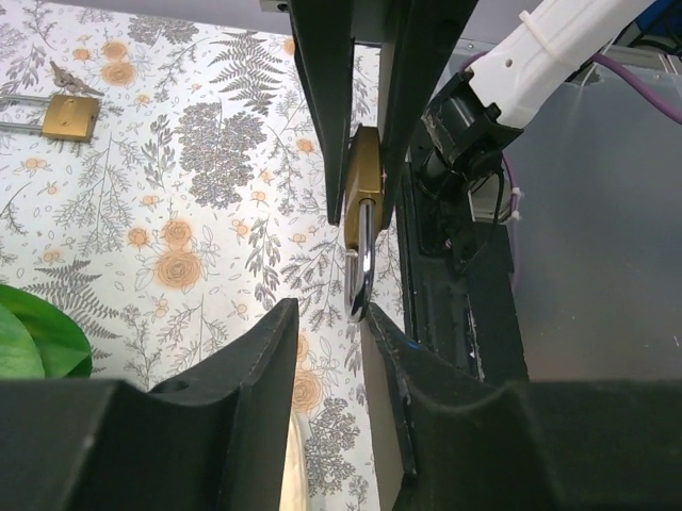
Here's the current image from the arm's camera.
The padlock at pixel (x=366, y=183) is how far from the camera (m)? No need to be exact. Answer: 0.13 m
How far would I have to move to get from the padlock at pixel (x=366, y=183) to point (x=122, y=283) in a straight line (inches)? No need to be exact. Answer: 14 in
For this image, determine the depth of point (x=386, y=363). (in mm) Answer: 89 mm
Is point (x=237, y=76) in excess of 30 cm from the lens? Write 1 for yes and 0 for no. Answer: 1
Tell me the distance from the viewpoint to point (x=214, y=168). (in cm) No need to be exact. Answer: 48 cm
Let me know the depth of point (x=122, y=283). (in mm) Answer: 407 mm
